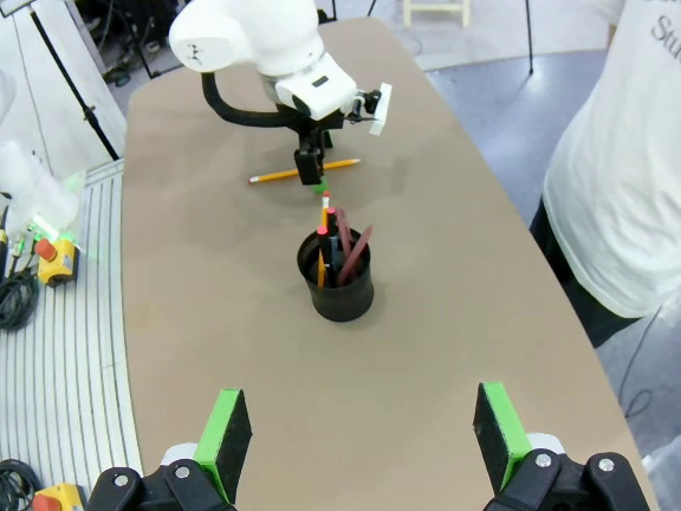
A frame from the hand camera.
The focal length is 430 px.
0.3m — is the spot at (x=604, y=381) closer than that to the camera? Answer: No.
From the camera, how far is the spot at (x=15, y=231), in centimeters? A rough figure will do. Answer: The depth is 78cm.
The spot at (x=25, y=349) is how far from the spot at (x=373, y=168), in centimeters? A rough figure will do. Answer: That's roughly 79cm.
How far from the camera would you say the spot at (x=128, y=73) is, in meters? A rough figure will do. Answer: Around 2.66m.
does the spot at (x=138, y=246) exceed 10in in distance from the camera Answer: Yes.
